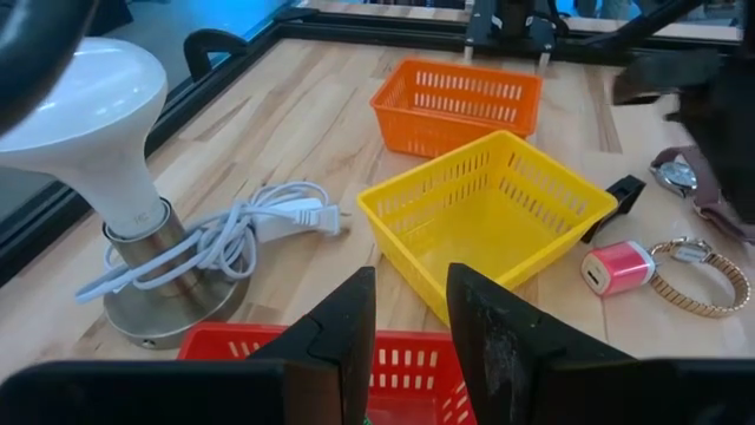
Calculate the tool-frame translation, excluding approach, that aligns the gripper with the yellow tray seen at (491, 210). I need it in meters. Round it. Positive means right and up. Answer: [0.09, -0.06]
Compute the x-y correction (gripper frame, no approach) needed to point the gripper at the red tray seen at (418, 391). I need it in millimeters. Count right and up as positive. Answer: [12, -119]
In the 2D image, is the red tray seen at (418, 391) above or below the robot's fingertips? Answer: below
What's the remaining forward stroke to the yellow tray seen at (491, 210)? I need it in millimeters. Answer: 224
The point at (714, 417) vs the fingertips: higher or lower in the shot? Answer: lower
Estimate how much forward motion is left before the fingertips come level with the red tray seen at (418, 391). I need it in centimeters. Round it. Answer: 8
